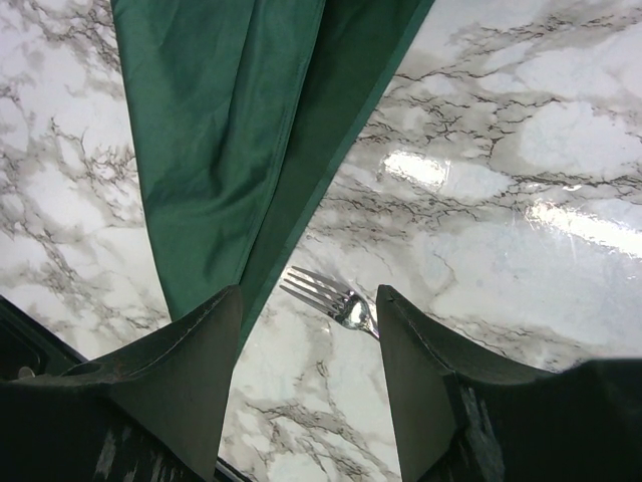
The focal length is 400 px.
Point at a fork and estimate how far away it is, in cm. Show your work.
Location: (319, 291)
Endpoints: (327, 314), (345, 285)
Apparent span = sqrt((345 - 327)^2 + (314 - 285)^2) = 34 px
Real span: about 2.7 cm
Distance = focal length * real span / apparent span = 400 * 2.7 / 34 = 31.8 cm
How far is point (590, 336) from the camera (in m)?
0.235
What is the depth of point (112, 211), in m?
0.386
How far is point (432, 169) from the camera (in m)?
0.267
